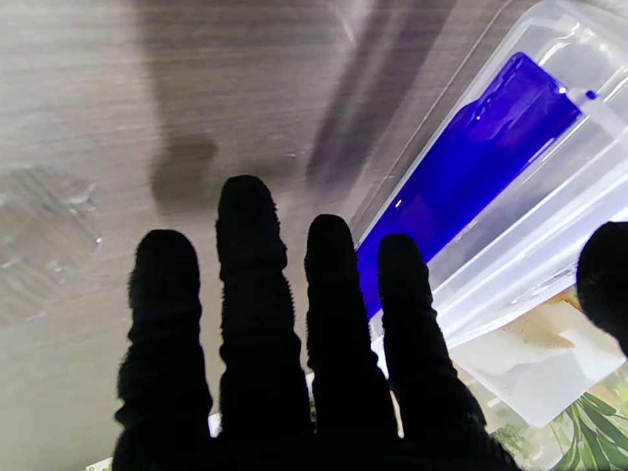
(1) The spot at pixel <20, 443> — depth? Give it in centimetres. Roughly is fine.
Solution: 28 cm from the camera.
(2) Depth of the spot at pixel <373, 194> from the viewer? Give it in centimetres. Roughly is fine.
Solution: 19 cm.
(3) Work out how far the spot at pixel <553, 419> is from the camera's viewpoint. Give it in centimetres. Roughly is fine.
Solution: That's 52 cm.
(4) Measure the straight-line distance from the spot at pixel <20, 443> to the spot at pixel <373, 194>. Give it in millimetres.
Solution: Around 328 mm, point to point.
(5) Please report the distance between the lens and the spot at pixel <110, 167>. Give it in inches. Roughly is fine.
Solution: Looks like 4 in.
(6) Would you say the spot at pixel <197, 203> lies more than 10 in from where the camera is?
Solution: nope
